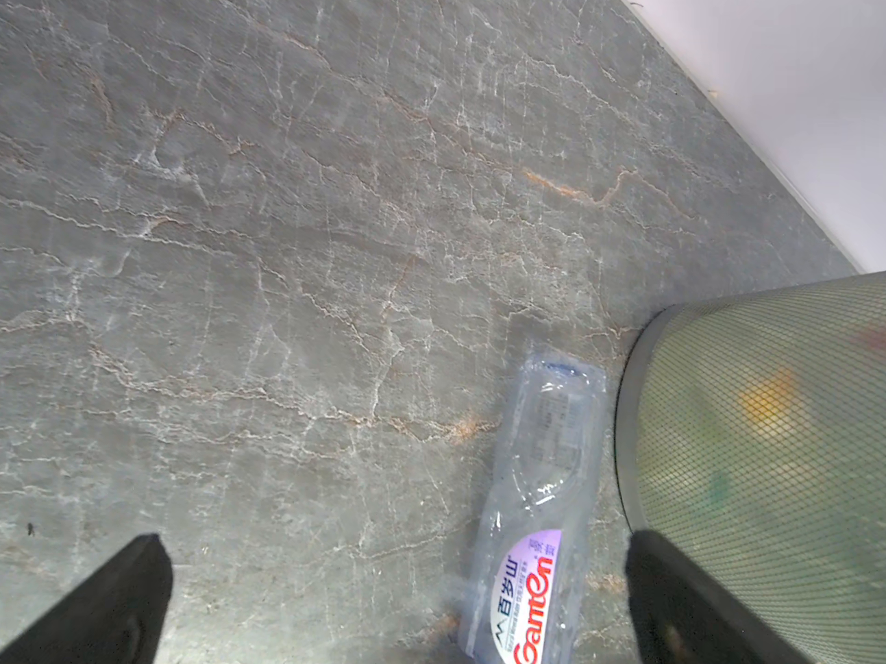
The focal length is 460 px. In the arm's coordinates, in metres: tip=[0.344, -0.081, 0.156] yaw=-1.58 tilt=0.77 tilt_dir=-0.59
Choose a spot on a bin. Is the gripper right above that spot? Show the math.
Bin: at (825, 428)
Where the gripper would land: (239, 459)
Offset right in the image: about 0.267 m
Offset up in the image: about 0.009 m
Image right, in the arm's axes = (cos(yaw), sin(yaw)) = (cos(-1.58), sin(-1.58)) = (-0.009, -1.000)
Image up, in the arm's axes = (-sin(yaw), cos(yaw)) = (1.000, -0.009)
Move = offset right * image right + offset up * image up = 0.267 * (-0.009, -1.000) + 0.009 * (1.000, -0.009) = (0.007, -0.267) m
New position = tip + move = (0.344, -0.081) + (0.007, -0.267) = (0.351, -0.348) m
Distance to move = sqrt(0.007^2 + (-0.267)^2) = 0.267 m
Lined up (within 0.02 m)? 0.267 >= 0.02, so no
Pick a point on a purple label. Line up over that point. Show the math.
Purple label: at (534, 543)
Where the gripper would land: (239, 459)
Offset right in the image: about 0.135 m
Offset up in the image: about -0.043 m
Image right, in the arm's axes = (cos(yaw), sin(yaw)) = (cos(-1.58), sin(-1.58)) = (-0.009, -1.000)
Image up, in the arm's axes = (-sin(yaw), cos(yaw)) = (1.000, -0.009)
Move = offset right * image right + offset up * image up = 0.135 * (-0.009, -1.000) + (-0.043) * (1.000, -0.009) = (-0.044, -0.135) m
New position = tip + move = (0.344, -0.081) + (-0.044, -0.135) = (0.300, -0.216) m
Distance to move = sqrt((-0.044)^2 + (-0.135)^2) = 0.142 m
Lined up already (within 0.02 m)? 0.142 >= 0.02, so no
